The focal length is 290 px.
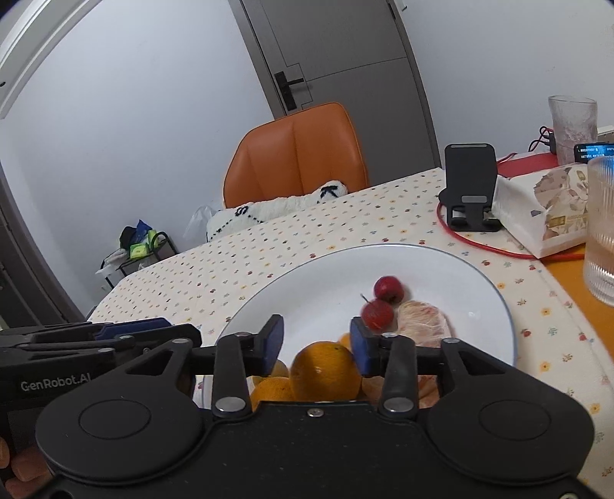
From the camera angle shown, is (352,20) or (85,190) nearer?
(352,20)

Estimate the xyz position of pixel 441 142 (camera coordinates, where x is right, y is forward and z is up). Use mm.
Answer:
(728, 1461, 645)

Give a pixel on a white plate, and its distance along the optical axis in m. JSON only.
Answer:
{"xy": [326, 284], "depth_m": 0.248}

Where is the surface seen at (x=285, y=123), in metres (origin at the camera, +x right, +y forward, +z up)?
(-0.089, 0.776, 0.382)

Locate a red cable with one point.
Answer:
(481, 245)

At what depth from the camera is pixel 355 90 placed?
1.406 m

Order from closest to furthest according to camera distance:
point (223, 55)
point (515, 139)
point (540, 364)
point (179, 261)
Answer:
point (540, 364) < point (179, 261) < point (515, 139) < point (223, 55)

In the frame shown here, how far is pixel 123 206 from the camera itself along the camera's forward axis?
169.6 centimetres

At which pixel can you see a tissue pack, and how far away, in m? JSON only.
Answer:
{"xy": [544, 214], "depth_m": 0.173}

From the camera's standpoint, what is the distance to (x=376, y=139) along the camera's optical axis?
155.1cm

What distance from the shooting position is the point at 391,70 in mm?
1337

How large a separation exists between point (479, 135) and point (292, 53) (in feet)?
3.478

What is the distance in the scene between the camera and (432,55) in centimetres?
107.5

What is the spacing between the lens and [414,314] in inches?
7.32

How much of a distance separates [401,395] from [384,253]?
182 mm

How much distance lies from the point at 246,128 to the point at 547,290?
1.644 meters

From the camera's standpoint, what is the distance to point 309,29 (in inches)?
48.03

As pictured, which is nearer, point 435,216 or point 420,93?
point 435,216

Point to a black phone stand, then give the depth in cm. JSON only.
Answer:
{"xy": [470, 184], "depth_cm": 28.5}

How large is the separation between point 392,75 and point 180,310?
1.599 metres

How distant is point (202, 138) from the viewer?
1.524 meters

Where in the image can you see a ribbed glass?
(601, 230)
